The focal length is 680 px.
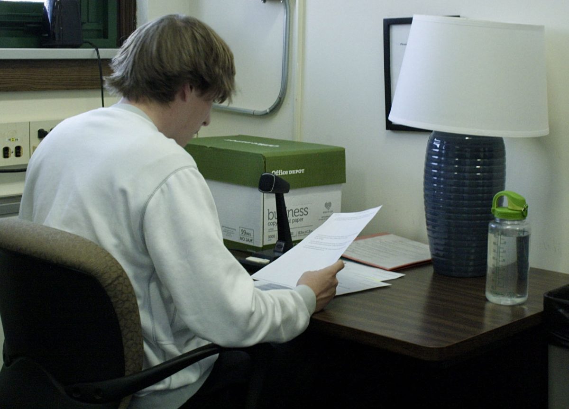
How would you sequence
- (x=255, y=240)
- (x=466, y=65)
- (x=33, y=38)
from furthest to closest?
1. (x=33, y=38)
2. (x=255, y=240)
3. (x=466, y=65)

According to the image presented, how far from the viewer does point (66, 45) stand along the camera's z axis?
2078 millimetres

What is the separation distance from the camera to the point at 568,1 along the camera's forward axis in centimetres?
153

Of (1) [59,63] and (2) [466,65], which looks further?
(1) [59,63]

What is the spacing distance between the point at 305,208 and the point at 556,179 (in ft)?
2.07

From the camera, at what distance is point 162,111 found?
1.27m

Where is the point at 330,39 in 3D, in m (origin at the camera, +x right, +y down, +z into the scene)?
(0.14, -0.49, 2.04)

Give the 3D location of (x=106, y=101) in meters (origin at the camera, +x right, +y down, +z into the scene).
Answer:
(-0.58, -0.34, 2.21)

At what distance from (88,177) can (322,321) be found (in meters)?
0.50

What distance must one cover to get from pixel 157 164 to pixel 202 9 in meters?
1.46

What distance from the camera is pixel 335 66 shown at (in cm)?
204

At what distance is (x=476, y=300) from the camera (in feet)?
4.64

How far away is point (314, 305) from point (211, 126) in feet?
4.23

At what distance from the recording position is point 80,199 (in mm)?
1111

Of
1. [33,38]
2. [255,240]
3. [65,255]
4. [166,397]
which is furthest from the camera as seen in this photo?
[33,38]

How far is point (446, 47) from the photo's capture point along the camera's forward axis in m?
1.42

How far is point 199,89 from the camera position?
4.19 feet

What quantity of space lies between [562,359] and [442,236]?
36cm

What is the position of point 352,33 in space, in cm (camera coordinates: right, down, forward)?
(20, -50, 198)

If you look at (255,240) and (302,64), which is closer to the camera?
(255,240)

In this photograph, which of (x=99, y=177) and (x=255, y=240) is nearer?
(x=99, y=177)

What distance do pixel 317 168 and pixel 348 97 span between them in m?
0.31

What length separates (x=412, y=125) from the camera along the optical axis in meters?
1.47
